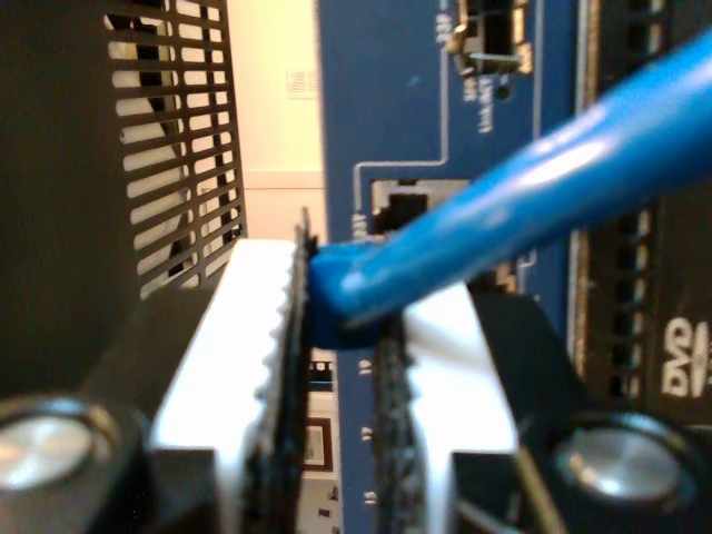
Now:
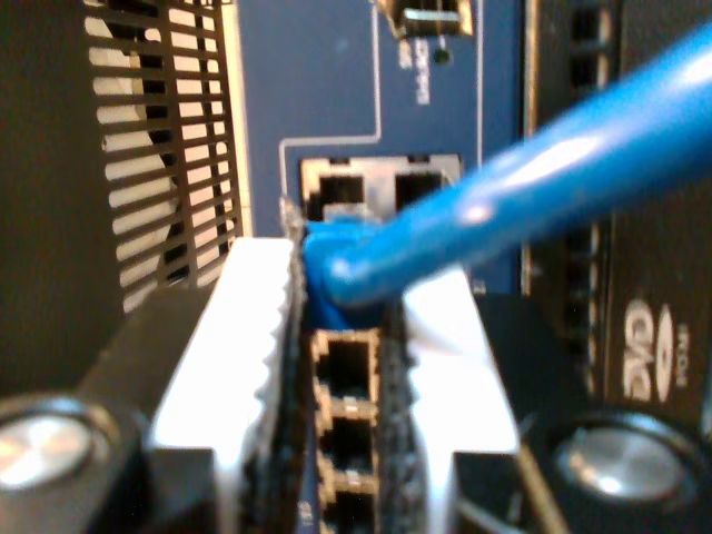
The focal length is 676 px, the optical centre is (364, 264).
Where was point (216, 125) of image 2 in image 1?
[220, 115]
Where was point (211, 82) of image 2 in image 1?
[216, 73]
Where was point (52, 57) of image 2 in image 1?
[76, 53]
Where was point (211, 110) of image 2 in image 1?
[216, 100]
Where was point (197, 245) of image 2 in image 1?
[203, 234]
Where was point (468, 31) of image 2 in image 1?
[528, 72]
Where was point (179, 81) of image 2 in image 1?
[187, 73]
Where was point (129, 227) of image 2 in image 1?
[146, 217]
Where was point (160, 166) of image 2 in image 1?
[172, 156]
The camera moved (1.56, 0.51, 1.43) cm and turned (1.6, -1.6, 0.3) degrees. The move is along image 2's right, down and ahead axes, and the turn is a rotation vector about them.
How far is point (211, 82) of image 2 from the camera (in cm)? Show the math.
Same point in image 1: (216, 73)
Lens distortion: small
With the camera's turn undone = (216, 73) rotated by (-1.6, 1.6, -0.3) degrees = (236, 95)
Shift in x = 236 - 211 = 25 px
Pixels from centre = 236 - 364 = -128 px
Depth = (focal length * move right - pixels from centre * move ahead) / shift = (676 * 1.56 - (-128) * 1.43) / 25 = (1054.56 - (-183.04)) / 25 = 1237.6 / 25 = 49.5 cm
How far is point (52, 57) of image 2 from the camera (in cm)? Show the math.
Same point in image 1: (76, 53)
Lens distortion: small
With the camera's turn undone = (76, 53) rotated by (-1.6, 1.6, -0.3) degrees = (99, 77)
Shift in x = 99 - 52 = 47 px
Pixels from centre = 99 - 364 = -265 px
Depth = (focal length * move right - pixels from centre * move ahead) / shift = (676 * 1.56 - (-265) * 1.43) / 47 = (1054.56 - (-378.95)) / 47 = 1433.51 / 47 = 30.5 cm
